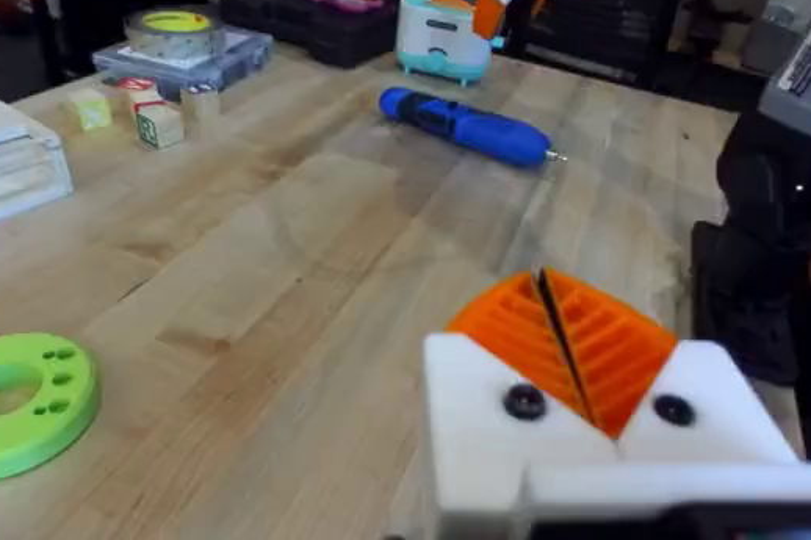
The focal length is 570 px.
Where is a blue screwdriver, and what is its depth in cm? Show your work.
Location: (464, 126)
Edges: (460, 146), (473, 108)
Size in pixels = sqrt((473 - 460)^2 + (146 - 108)^2) = 40 px
True size: about 4.2 cm
Depth = focal length * true size / size in pixels = 570 * 4.2 / 40 = 59.9 cm
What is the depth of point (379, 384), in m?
0.36
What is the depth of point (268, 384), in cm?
35.1
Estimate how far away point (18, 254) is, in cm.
41.8
